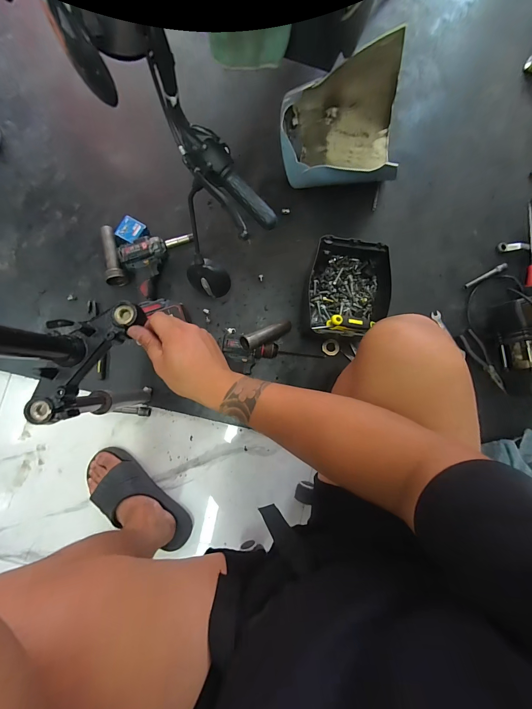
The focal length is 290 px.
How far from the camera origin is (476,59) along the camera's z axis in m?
0.881

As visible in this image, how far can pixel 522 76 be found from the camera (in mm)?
872

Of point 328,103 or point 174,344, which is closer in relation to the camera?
point 174,344

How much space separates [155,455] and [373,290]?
0.682 metres

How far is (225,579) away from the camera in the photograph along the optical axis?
1.296 ft

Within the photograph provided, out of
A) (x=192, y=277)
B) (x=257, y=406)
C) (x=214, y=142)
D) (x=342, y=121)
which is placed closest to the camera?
(x=257, y=406)

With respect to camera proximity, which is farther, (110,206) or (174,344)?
(110,206)

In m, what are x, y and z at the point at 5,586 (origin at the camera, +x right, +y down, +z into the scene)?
(-0.240, 0.214, 0.271)

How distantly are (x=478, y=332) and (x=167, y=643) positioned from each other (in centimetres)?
91.6

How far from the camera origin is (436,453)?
251 millimetres

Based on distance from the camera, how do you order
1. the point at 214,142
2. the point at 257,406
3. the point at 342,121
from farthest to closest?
the point at 342,121 → the point at 214,142 → the point at 257,406

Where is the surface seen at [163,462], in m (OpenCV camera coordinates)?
(-0.258, 0.272, 0.738)

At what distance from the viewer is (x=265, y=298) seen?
2.603 ft

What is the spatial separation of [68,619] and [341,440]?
294mm

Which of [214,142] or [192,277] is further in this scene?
[192,277]

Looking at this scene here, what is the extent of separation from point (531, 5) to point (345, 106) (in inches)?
29.47

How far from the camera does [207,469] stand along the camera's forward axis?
0.748 metres

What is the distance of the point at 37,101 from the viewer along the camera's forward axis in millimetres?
819

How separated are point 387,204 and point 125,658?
3.315ft

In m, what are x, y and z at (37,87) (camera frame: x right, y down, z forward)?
(-0.636, -0.745, 0.820)

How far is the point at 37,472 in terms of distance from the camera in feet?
2.390

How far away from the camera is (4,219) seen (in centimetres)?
78.8

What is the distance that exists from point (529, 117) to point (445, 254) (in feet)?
1.617
